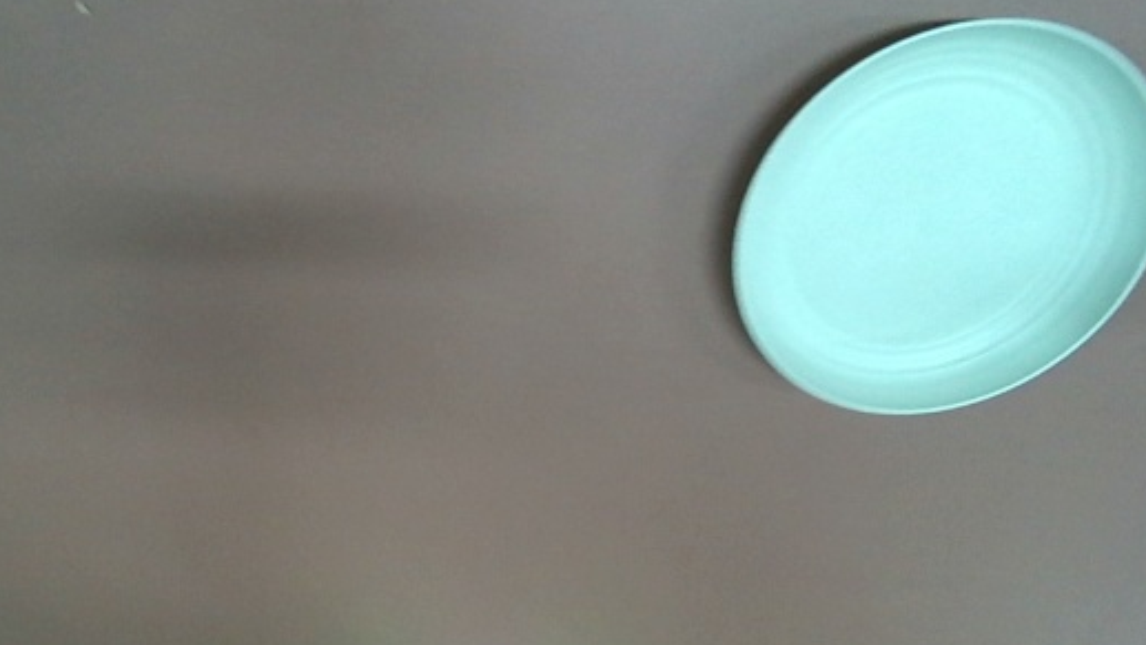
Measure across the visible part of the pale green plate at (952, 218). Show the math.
Real span: about 22.1 cm
Edge pixels: (949, 25), (949, 406)
Span in the image = 406 - 25 = 381 px
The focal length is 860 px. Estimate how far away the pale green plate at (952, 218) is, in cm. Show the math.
Distance from the camera = focal length * real span / span in the image = 860 * 22.1 / 381 = 49.9 cm
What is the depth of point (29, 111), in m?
0.488
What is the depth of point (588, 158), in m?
0.481
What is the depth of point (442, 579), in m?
0.635
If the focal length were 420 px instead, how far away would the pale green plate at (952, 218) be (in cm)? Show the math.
Distance from the camera = focal length * real span / span in the image = 420 * 22.1 / 381 = 24.4 cm
